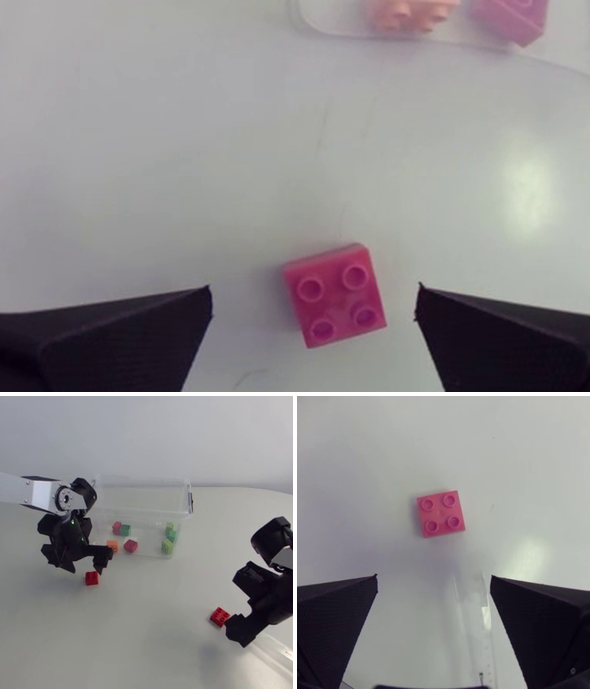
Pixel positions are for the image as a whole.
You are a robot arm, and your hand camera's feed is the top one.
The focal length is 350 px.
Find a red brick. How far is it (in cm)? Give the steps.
Location: (336, 293)
Opposite edges: (291, 307), (377, 284)
Size in pixels = sqrt((377 - 291)**2 + (307 - 284)**2) = 89 px
Real size ~ 3.3 cm
Depth = focal length * real size / size in pixels = 350 * 3.3 / 89 = 13.0 cm
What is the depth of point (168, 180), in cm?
13.9
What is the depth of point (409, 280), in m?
0.143
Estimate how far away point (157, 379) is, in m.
0.078
